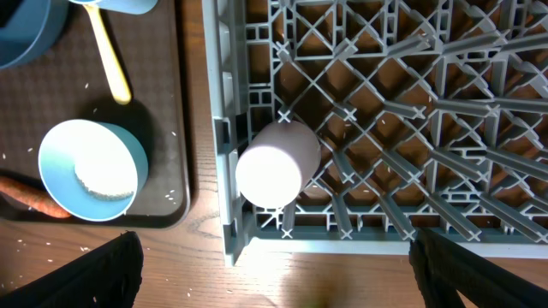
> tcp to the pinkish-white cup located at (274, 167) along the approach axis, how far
12.9 cm.
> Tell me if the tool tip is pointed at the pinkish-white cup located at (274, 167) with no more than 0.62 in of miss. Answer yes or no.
No.
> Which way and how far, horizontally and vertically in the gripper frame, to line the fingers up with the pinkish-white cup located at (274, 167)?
0.2 cm right, then 3.3 cm down.
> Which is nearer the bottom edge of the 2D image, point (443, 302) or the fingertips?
Point (443, 302).
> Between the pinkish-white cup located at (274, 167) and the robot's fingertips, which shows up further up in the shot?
The pinkish-white cup located at (274, 167).
